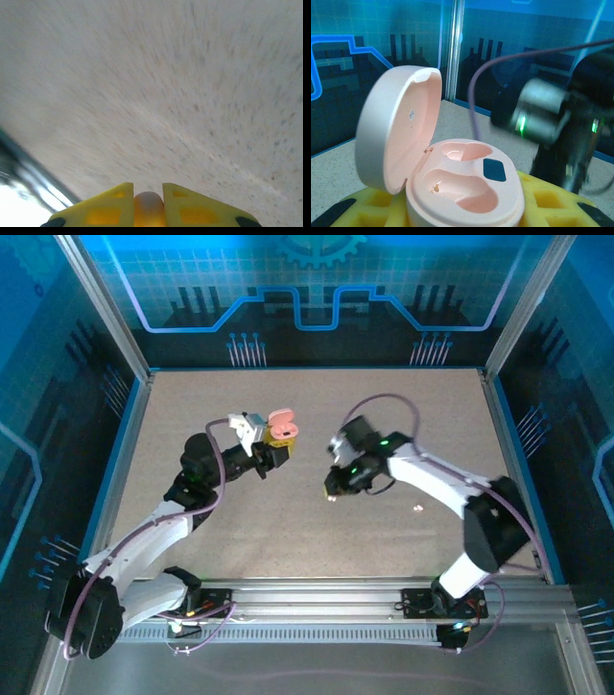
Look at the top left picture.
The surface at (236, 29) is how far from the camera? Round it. ~15 cm
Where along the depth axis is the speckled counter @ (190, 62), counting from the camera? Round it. ~17 cm
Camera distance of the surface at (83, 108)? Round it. ~24 cm
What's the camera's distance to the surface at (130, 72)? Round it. ~20 cm
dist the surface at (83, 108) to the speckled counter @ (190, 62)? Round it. ~13 cm
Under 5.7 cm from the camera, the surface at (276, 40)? no
